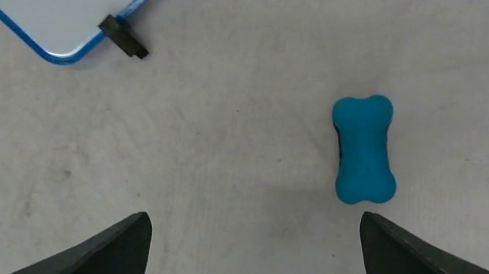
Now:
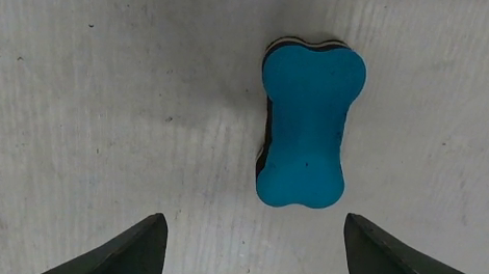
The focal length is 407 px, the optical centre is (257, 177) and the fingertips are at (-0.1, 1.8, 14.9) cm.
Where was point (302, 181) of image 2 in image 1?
[365, 181]
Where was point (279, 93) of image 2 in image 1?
[342, 123]
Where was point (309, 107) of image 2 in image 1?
[362, 128]
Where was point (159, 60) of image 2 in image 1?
[273, 125]
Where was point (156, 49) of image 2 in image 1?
[271, 118]
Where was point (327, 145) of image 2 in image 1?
[378, 153]
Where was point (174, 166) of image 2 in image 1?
[281, 194]
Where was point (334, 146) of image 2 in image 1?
[383, 153]
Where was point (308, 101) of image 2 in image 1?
[360, 125]
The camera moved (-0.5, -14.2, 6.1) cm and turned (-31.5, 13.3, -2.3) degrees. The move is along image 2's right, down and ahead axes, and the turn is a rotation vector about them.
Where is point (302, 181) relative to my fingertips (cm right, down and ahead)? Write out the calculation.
In image 1: (365, 181)
Lens distortion: small
With the camera's turn undone = (365, 181) rotated by (31.5, -13.3, 2.3) degrees = (280, -60)
Parallax in y = -60 - 181 = -241 px
Pixels from centre = -60 - 177 = -237 px
Depth = (focal length × move down - pixels from centre × move ahead) / parallax = (407 × (-14.2) - (-237) × 6.1) / (-241) = (-5779.4 - (-1445.7)) / (-241) = -4333.7 / (-241) = 18.0 cm
Right of the camera = (x - centre x) × depth / focal length = (302 - 257) × 18.0 / 407 = 2.0 cm
Down from the camera = (y - centre y) × depth / focal length = (181 - 177) × 18.0 / 407 = 0.2 cm
From the fingertips = (right, down, depth) - fingertips = (2.0, 0.2, 18.0) - (-0.1, 1.8, 14.9) = (2.1, -1.6, 3.1) cm
Between the fingers? no
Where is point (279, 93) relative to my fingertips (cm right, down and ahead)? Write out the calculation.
In image 1: (342, 123)
Lens distortion: small
With the camera's turn undone = (342, 123) rotated by (31.5, -13.3, 2.3) degrees = (261, -146)
Parallax in y = -146 - 93 = -239 px
Pixels from centre = -146 - 177 = -323 px
Depth = (focal length × move down - pixels from centre × move ahead) / parallax = (407 × (-14.2) - (-323) × 6.1) / (-239) = (-5779.4 - (-1970.3)) / (-239) = -3809.1 / (-239) = 15.9 cm
Right of the camera = (x - centre x) × depth / focal length = (279 - 257) × 15.9 / 407 = 0.9 cm
Down from the camera = (y - centre y) × depth / focal length = (93 - 177) × 15.9 / 407 = -3.3 cm
From the fingertips = (right, down, depth) - fingertips = (0.9, -3.3, 15.9) - (-0.1, 1.8, 14.9) = (1.0, -5.1, 1.0) cm
Between the fingers? no
